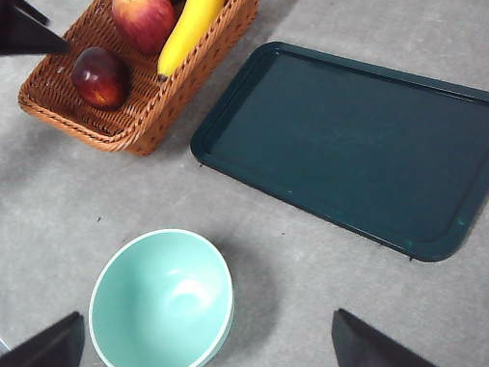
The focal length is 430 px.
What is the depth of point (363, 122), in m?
0.405
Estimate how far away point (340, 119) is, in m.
0.414
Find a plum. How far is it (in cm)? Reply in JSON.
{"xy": [99, 76], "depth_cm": 47.8}
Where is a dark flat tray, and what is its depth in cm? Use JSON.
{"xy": [355, 144], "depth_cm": 39.7}
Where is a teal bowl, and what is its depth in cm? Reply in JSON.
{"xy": [162, 304], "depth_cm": 38.7}
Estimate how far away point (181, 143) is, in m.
0.470
